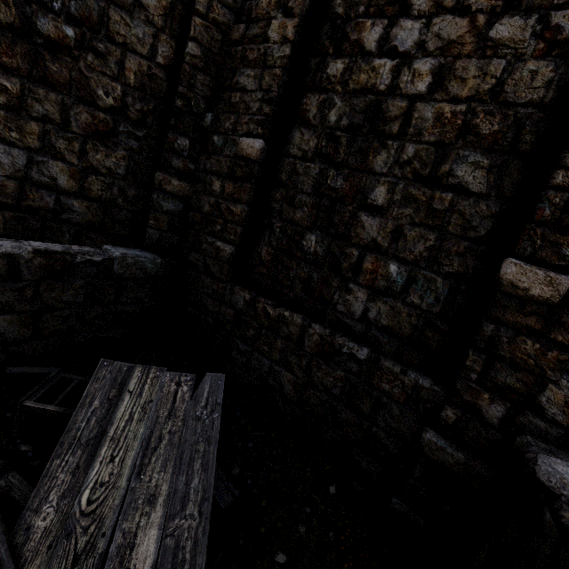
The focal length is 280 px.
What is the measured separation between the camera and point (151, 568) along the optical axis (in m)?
2.19

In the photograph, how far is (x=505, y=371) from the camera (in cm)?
282

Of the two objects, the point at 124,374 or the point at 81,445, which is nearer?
the point at 81,445

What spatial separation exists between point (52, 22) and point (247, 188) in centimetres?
346

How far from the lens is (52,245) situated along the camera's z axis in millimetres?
3674

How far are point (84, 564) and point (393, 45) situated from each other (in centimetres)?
606

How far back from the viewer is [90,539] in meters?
2.22

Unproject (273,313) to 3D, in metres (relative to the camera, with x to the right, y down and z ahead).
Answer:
(-0.17, 0.44, 4.31)

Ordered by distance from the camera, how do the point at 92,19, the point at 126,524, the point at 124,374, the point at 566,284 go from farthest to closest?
the point at 92,19, the point at 124,374, the point at 566,284, the point at 126,524

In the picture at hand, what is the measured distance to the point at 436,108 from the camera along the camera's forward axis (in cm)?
338

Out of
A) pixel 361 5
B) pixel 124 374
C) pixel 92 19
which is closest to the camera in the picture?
pixel 124 374

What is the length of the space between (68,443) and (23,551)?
747 millimetres

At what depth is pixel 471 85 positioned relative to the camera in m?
3.20

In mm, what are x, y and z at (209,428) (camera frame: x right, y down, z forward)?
(-787, 1513, 2979)

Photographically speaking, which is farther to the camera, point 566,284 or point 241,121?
point 241,121

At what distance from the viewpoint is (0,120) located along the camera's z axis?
4.09 m

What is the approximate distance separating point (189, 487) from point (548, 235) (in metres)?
4.04

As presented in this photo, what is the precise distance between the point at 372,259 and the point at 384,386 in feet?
5.30

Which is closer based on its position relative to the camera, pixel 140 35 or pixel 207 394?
pixel 207 394

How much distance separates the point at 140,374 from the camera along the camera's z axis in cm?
325

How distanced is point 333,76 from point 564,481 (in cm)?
491

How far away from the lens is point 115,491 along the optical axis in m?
2.46

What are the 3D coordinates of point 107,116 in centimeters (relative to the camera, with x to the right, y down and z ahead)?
(-282, -266, 452)
